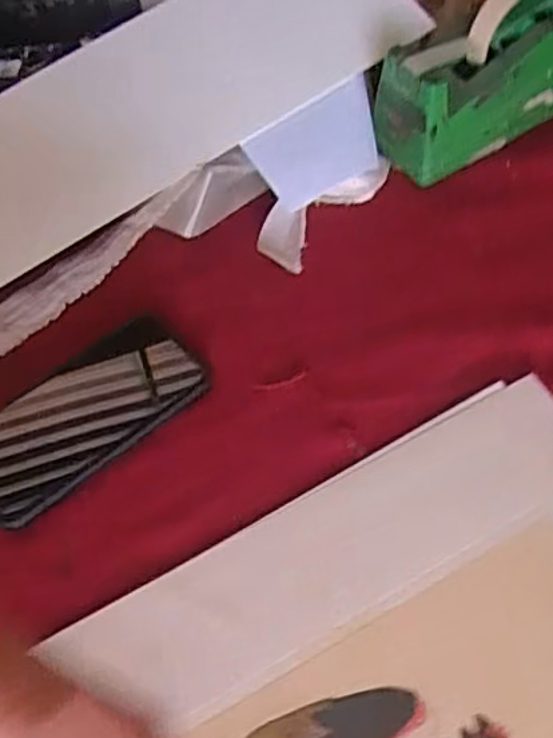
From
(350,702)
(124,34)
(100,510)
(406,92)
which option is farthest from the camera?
(124,34)

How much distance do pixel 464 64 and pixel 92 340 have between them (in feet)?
1.178

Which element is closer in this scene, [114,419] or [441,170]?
[114,419]

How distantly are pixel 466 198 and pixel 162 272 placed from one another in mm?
247

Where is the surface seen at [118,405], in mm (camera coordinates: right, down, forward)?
(-107, 25, 515)

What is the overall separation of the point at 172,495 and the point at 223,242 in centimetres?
20.4

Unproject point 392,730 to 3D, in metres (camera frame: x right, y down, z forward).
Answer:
(0.059, 0.185, 0.404)

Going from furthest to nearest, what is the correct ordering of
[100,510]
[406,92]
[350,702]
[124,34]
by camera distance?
[124,34], [406,92], [100,510], [350,702]

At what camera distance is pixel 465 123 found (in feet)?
1.868

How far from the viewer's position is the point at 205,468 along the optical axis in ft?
1.605

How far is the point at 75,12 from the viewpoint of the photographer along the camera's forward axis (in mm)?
678

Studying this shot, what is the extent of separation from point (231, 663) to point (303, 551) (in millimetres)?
73

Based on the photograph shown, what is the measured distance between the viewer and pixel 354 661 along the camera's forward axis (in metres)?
0.422

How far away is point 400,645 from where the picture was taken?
16.72 inches

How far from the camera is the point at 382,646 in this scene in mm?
426

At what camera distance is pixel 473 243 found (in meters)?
0.572

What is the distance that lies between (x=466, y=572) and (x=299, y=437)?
0.129 meters

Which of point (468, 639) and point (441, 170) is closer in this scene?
point (468, 639)

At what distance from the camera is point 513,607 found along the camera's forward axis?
0.429 metres

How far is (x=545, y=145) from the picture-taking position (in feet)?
2.051

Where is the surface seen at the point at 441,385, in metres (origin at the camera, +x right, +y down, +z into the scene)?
(0.110, 0.011, 0.508)

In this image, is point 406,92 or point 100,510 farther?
point 406,92

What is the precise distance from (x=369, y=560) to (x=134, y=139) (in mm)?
435
